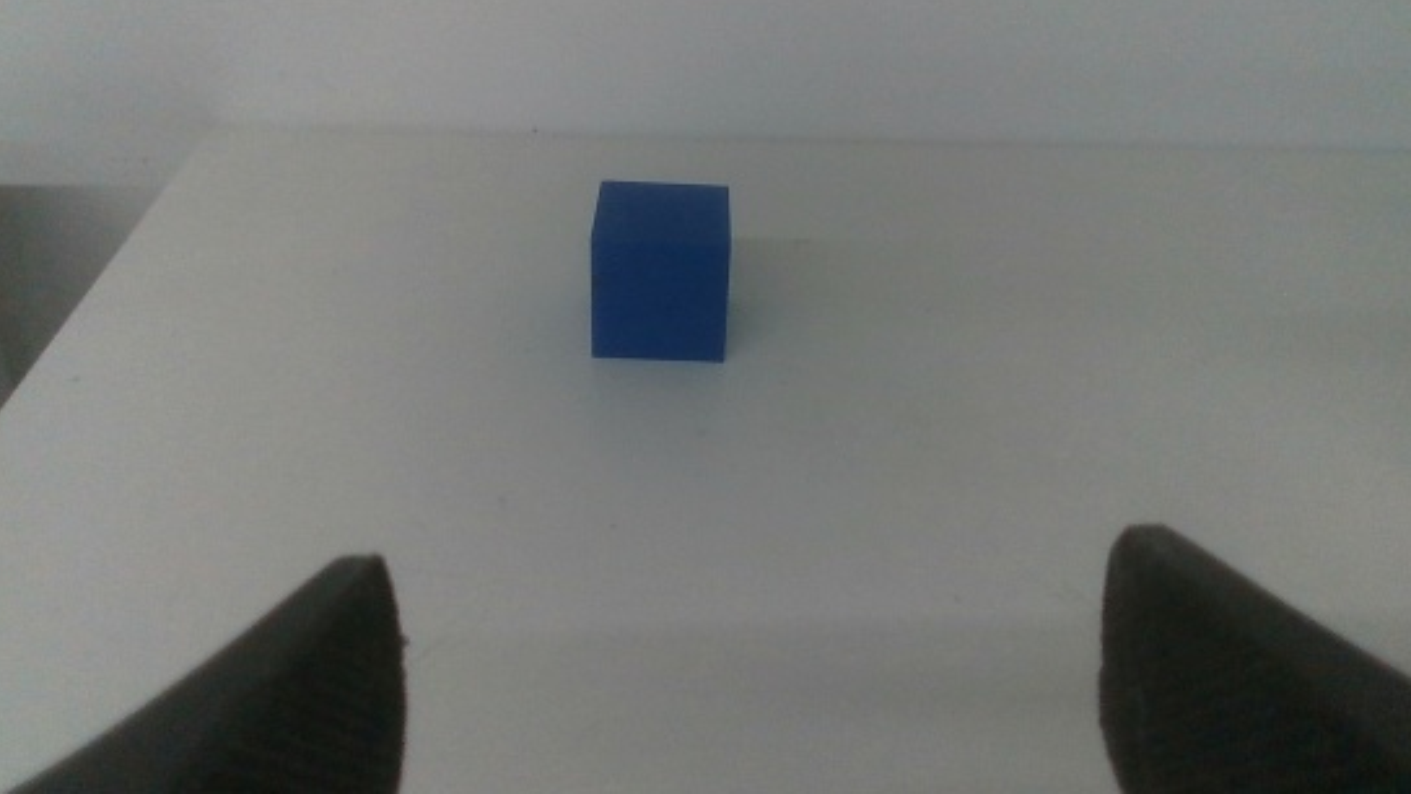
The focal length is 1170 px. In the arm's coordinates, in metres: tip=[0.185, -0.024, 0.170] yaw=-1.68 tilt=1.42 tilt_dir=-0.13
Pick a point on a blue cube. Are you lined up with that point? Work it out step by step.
Blue cube: pixel (660, 221)
Going straight down, the gripper lands: below the image
Gap right in the image: about -0.019 m
Gap up in the image: about 0.299 m
Image right, in the arm's axes = (cos(yaw), sin(yaw)) = (cos(-1.68), sin(-1.68)) = (-0.109, -0.994)
Image up, in the arm's axes = (-sin(yaw), cos(yaw)) = (0.994, -0.109)
Move = gap right * image right + gap up * image up = -0.019 * (-0.109, -0.994) + 0.299 * (0.994, -0.109) = (0.299, -0.014) m
Target = tip + move = (0.185, -0.024) + (0.299, -0.014) = (0.484, -0.038) m
Length of the move = sqrt(0.299^2 + (-0.014)^2) = 0.299 m
Lined up (within 0.02 m)? 0.299 >= 0.02, so no
